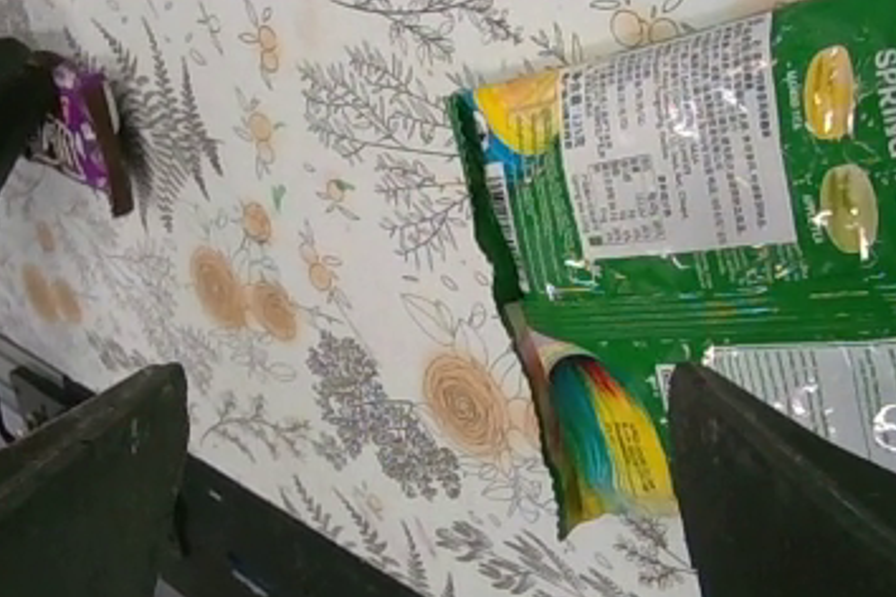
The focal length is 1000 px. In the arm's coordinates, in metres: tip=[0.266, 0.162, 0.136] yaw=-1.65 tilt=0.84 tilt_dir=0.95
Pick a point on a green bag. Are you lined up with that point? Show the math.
Green bag: at (839, 183)
Where the gripper would land if lowered vertically: (753, 189)
Error right in the image ≈ 0.018 m
Error up in the image ≈ 0.006 m
Image right, in the arm's axes = (cos(yaw), sin(yaw)) = (cos(-1.65), sin(-1.65)) = (-0.079, -0.997)
Image up, in the arm's axes = (-sin(yaw), cos(yaw)) = (0.997, -0.079)
Move = error right × image right + error up × image up = 0.018 × (-0.079, -0.997) + 0.006 × (0.997, -0.079) = (0.005, -0.018) m
New position = tip + move = (0.266, 0.162) + (0.005, -0.018) = (0.271, 0.144) m
Length of the move = √(0.005² + (-0.018)²) = 0.019 m
Lined up (within 0.02 m)? 0.019 < 0.02, so yes
